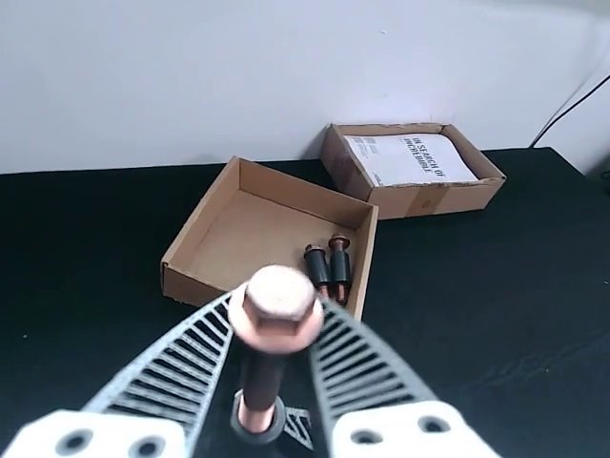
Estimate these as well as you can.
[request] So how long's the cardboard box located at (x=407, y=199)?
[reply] roughly 0.213 m
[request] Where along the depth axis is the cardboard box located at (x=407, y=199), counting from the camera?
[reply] roughly 0.480 m
